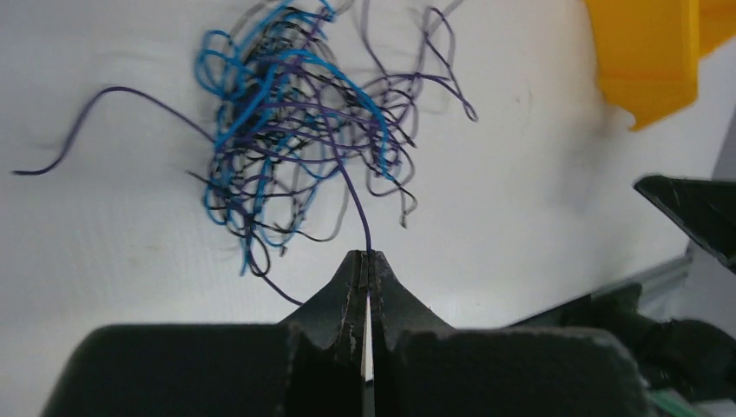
How far does pixel (246,118) lie from the point of view of this shot? In inches, please.
7.7 inches
Is it pixel (436,160) or pixel (713,115) that's farther from the camera?
pixel (713,115)
Camera-to-pixel (21,340) range? In inches, please.
7.3 inches
Quick one: depth of pixel (697,234)? In inches, please.
11.3 inches
How far into the scene is pixel (158,24), counting from the camera? In inches, please.
6.8 inches
Guess how far pixel (349,234) is from the lens. In inches, please.
10.5 inches
